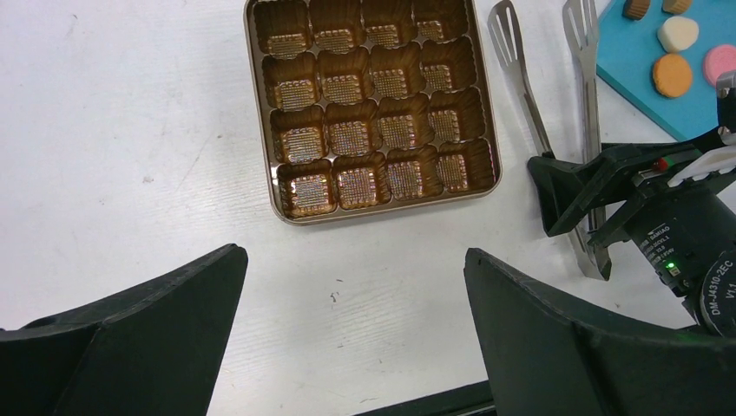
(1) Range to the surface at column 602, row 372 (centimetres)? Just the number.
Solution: 6.2
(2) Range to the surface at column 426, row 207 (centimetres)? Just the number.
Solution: 35.0
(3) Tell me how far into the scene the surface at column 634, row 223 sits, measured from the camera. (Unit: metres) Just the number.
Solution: 0.262
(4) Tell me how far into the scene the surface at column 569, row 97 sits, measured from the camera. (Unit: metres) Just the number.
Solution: 0.370
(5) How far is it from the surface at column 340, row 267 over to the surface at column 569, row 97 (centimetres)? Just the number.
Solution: 28.0
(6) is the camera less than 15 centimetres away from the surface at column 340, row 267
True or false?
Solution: False
